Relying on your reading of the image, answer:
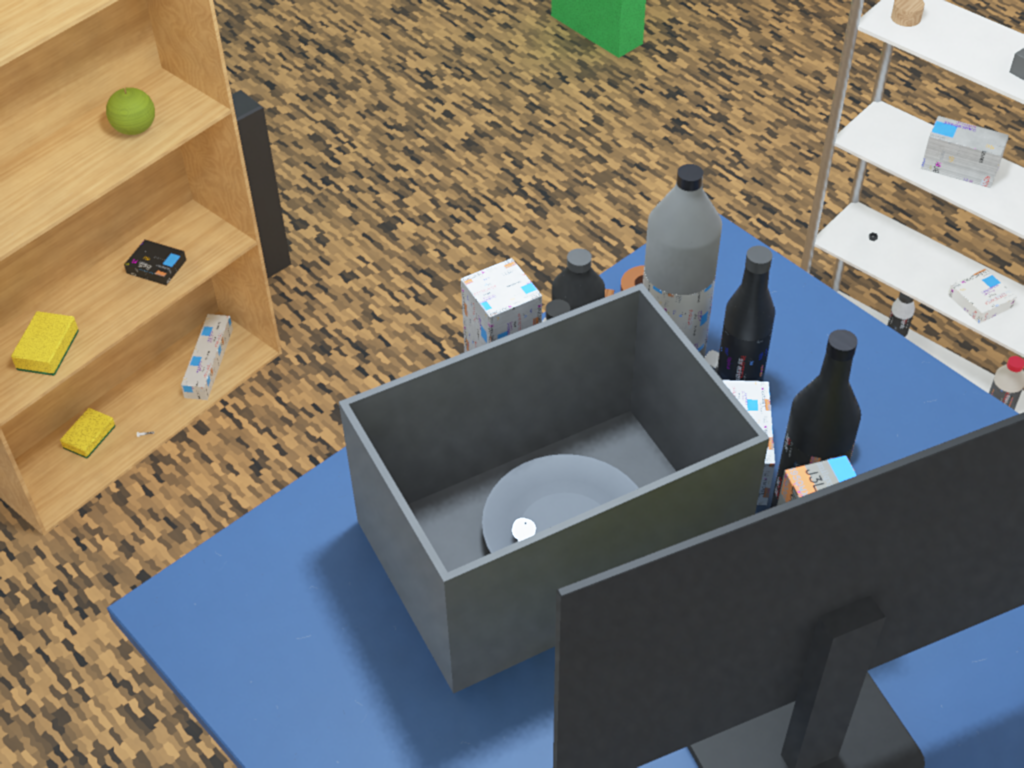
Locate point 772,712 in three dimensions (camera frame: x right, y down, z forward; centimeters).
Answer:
(27.8, 35.0, 154.8)

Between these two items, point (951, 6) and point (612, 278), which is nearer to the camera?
point (612, 278)

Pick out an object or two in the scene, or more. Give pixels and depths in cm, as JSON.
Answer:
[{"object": "key", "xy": [523, 529], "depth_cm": 168.7}]

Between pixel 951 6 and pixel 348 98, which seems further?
pixel 348 98

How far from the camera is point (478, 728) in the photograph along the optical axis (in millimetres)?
1551

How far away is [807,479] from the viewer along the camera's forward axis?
1.52 m

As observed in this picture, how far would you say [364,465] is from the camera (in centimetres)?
156.3

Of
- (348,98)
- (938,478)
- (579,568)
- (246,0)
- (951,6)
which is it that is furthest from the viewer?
(246,0)

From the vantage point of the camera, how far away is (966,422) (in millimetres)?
1819

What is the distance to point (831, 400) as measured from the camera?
1548 mm

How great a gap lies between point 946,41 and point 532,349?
114.1cm

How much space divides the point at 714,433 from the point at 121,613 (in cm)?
70.2

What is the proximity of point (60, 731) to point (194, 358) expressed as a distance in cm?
80.1

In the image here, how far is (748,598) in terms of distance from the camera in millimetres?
1232

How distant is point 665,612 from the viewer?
3.896ft

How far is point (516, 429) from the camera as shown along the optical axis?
1742mm

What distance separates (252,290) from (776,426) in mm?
1369

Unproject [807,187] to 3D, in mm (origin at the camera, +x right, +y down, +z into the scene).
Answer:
(668, -444, 3284)
